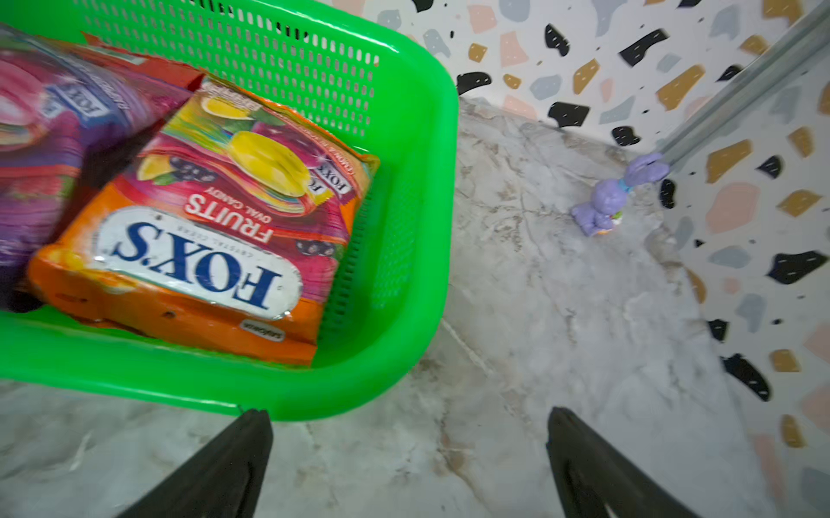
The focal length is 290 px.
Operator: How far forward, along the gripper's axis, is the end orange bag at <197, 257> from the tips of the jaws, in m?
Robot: It's 0.068 meters.
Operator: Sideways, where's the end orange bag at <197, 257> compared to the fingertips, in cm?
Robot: 10.9 centimeters to the left.
